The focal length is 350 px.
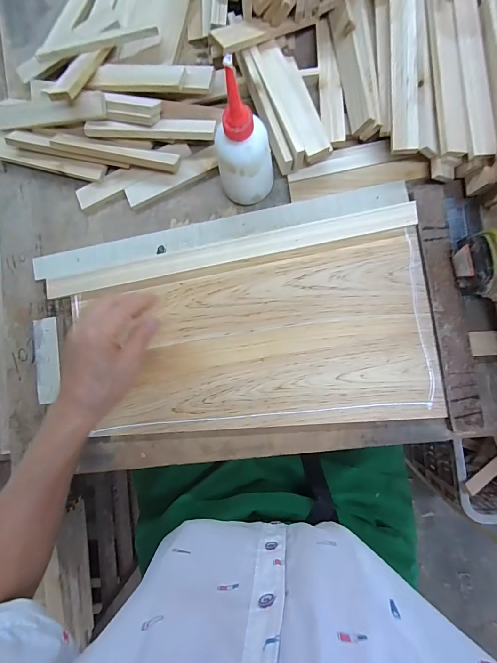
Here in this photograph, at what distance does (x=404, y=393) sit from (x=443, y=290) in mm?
126

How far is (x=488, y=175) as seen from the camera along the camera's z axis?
39.3 cm

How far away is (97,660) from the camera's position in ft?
0.723

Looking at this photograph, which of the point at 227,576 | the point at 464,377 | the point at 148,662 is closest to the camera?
the point at 148,662

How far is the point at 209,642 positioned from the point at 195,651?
0.011 m

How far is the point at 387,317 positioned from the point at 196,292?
0.228 meters

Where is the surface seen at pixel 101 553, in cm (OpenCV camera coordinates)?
(-35.8, 54.2, 84.2)

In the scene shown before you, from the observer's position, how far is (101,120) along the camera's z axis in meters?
0.437

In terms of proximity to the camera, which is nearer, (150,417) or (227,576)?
(227,576)

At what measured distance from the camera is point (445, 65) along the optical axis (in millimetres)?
401

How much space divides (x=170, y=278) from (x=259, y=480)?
30.0 cm

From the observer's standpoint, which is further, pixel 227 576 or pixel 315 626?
pixel 227 576

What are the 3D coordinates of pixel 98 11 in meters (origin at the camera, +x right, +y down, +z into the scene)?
(-0.208, -0.444, 0.505)

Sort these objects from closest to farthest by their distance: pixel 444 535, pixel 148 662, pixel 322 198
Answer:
1. pixel 148 662
2. pixel 322 198
3. pixel 444 535

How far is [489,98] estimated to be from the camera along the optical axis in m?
0.392

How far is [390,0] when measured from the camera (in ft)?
1.345

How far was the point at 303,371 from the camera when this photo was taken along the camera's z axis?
0.417 m

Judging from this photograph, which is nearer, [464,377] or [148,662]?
[148,662]

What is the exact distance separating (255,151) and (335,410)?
29.3cm

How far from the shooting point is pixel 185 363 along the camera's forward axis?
43.1 centimetres

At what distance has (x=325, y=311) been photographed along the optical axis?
1.377 feet

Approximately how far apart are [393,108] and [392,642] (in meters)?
0.482

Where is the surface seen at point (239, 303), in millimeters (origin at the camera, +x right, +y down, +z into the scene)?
(-11, -33, 429)
